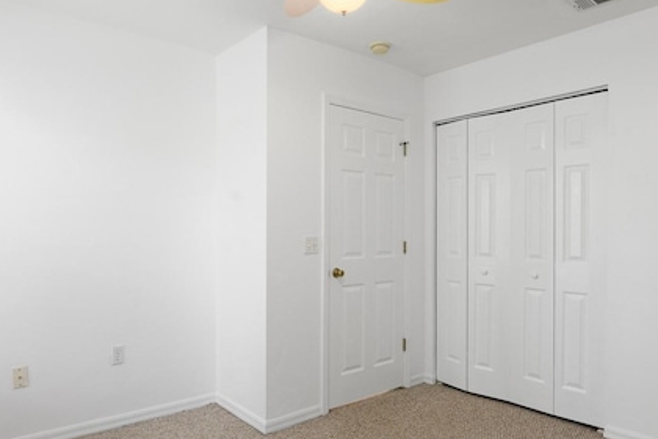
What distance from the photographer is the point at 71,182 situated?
2.78 metres

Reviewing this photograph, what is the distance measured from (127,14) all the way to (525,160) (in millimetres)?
2655

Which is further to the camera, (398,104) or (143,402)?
(398,104)

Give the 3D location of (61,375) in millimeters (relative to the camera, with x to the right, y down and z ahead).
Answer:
(-1524, 887, 2730)

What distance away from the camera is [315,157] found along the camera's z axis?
3.19 metres

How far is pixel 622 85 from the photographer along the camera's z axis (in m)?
2.94

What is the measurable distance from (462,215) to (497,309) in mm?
714

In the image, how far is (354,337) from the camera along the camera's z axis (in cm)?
341

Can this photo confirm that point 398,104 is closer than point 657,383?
No

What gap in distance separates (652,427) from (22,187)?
3655mm

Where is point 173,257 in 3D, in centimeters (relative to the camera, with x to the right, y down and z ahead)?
(-103, 25, 319)

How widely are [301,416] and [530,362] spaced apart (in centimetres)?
155

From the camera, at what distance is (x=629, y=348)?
289 cm

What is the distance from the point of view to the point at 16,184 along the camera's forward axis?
2592 millimetres

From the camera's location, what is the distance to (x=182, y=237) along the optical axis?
10.6 feet

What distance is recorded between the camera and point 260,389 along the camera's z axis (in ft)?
9.74

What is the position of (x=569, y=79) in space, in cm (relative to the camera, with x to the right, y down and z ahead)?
(147, -86, 317)

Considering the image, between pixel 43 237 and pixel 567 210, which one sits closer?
pixel 43 237

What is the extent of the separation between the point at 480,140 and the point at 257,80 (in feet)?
5.49

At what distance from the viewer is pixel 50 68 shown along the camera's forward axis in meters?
2.71

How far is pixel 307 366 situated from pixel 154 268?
3.79 ft
